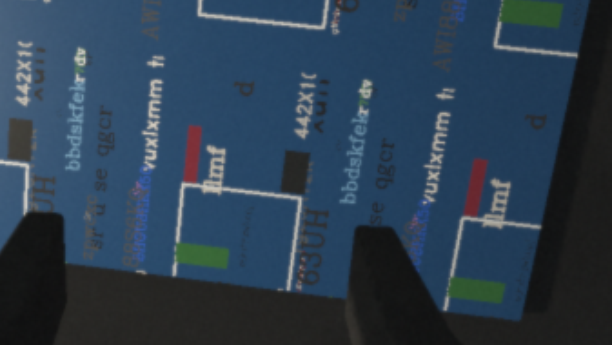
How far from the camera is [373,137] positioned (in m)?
0.328

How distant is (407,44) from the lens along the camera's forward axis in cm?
31.8

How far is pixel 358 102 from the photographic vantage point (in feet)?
1.062

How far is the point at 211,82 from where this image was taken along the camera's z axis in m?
0.319

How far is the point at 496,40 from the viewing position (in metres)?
0.319

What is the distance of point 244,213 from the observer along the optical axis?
1.100 ft

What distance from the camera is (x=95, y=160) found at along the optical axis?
1.071ft

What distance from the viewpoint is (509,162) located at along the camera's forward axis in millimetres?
333
